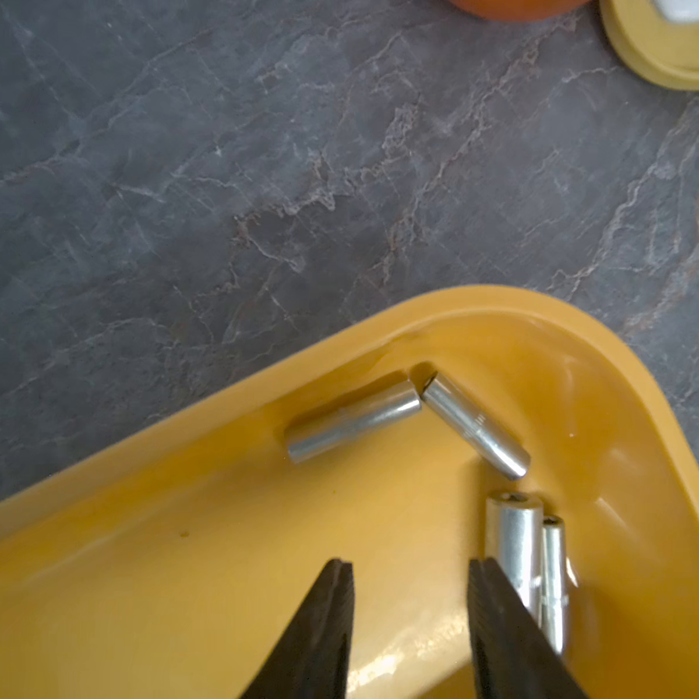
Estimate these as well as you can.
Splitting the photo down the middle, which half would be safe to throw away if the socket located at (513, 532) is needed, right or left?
left
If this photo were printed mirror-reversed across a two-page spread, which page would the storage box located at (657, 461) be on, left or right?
left
